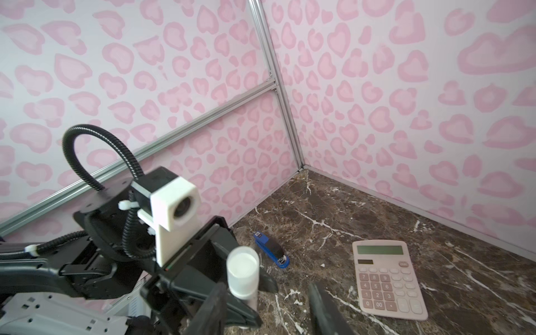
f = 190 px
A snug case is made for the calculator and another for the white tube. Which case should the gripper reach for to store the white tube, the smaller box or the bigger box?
the smaller box
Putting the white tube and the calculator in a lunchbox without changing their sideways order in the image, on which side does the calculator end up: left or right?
right
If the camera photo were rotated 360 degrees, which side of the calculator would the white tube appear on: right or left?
left
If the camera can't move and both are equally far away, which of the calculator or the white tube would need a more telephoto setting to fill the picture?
the white tube
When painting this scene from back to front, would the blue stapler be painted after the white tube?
no
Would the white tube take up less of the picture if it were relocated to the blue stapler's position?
yes
